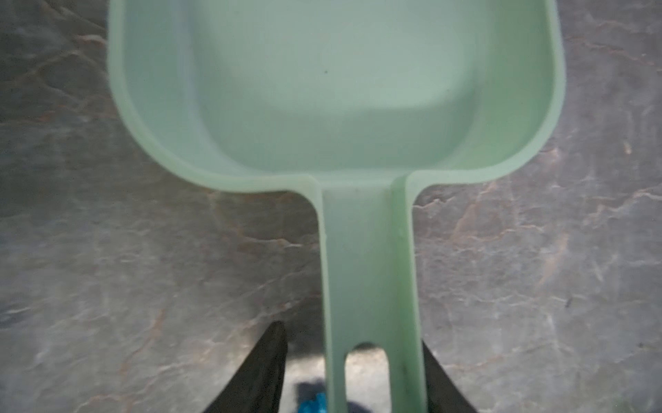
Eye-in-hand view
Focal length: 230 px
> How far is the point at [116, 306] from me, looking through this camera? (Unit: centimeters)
9.6 centimeters
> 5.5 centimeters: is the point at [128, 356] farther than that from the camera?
yes
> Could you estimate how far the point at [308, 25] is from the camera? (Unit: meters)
0.100 meters
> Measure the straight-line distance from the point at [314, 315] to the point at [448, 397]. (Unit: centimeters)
5.8 centimeters
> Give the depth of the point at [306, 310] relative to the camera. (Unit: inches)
4.0 inches
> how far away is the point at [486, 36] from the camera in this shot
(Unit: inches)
4.0 inches
